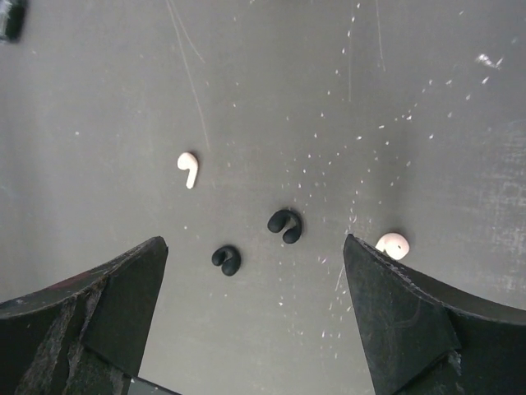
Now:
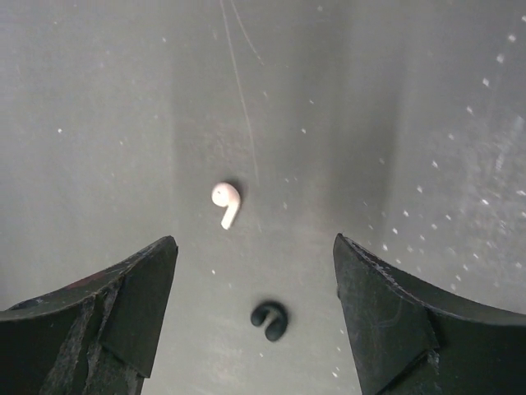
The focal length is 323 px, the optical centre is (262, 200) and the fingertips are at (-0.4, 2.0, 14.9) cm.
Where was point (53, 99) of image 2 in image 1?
[72, 110]
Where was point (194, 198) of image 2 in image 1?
[167, 169]
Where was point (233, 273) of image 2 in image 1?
[199, 226]
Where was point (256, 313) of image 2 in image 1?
[216, 255]
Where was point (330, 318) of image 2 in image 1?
[271, 253]
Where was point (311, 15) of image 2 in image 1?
[236, 14]
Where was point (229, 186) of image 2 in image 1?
[190, 155]
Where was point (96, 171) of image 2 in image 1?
[102, 159]
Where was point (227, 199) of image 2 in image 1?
[188, 165]
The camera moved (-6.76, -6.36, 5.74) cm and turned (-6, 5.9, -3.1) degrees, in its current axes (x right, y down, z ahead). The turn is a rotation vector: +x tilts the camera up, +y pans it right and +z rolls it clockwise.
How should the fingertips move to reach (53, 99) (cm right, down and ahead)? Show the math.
In image 1: (72, 110)
Lens distortion: small
With the camera's turn undone = (72, 110) rotated by (6, -5.9, 3.1) degrees = (22, 52)
Disparity in y = 52 − 99 = -47 px
Pixels from centre = 52 − 200 = -148 px
Depth = (focal length × move down − pixels from centre × move ahead) ÷ disparity = (323 × (-6.36) − (-148) × 5.74) ÷ (-47) = (-2054.28 − (-849.52)) ÷ (-47) = -1204.76 ÷ (-47) = 25.6 cm
Right of the camera ≈ -16.9 cm
Down from the camera ≈ -8.0 cm
Offset = (right, down, depth) − fingertips = (-16.9, -8.0, 25.6) − (-0.4, 2.0, 14.9) = (-16.5, -10.0, 10.7) cm
Between the fingers? no
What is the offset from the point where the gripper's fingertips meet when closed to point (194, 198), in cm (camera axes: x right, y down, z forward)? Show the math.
In image 1: (167, 169)
Lens distortion: small
With the camera's turn undone = (167, 169) rotated by (6, -5.9, 3.1) degrees = (130, 126)
Disparity in y = 126 − 198 = -72 px
Pixels from centre = 126 − 200 = -74 px
Depth = (focal length × move down − pixels from centre × move ahead) ÷ disparity = (323 × (-6.36) − (-74) × 5.74) ÷ (-72) = (-2054.28 − (-424.76)) ÷ (-72) = -1629.52 ÷ (-72) = 22.6 cm
Right of the camera = (x − centre x) × depth ÷ focal length = (194 − 262) × 22.6 ÷ 323 = -4.8 cm
Down from the camera = (y − centre y) × depth ÷ focal length = (198 − 200) × 22.6 ÷ 323 = -0.1 cm
Offset = (right, down, depth) − fingertips = (-4.8, -0.1, 22.6) − (-0.4, 2.0, 14.9) = (-4.4, -2.1, 7.7) cm
Between the fingers? no
